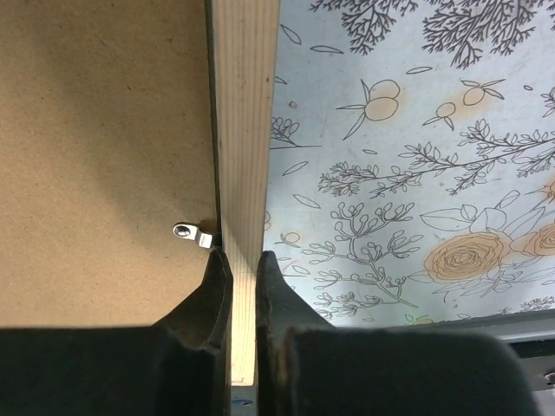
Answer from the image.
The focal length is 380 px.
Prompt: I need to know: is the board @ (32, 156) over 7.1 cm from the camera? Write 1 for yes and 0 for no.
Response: 1

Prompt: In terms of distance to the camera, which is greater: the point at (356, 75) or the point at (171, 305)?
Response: The point at (171, 305).

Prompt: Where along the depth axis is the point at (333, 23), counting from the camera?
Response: Approximately 10.9 cm.

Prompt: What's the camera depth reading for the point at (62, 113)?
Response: Approximately 11.6 cm.

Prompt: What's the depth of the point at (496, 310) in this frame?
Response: Approximately 23.4 cm.

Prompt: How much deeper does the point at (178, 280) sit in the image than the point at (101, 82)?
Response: Approximately 6.2 cm.

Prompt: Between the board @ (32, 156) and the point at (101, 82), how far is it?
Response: Approximately 4.2 cm.

